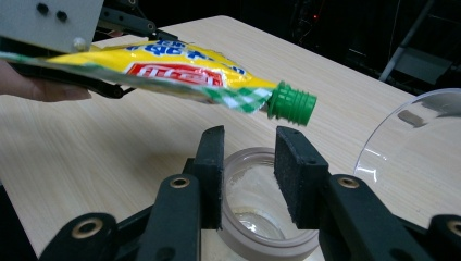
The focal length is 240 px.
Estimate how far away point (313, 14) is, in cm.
191.7
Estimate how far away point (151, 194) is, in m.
0.245
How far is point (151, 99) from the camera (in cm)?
36.3
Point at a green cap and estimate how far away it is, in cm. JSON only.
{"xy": [290, 102], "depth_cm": 11.4}
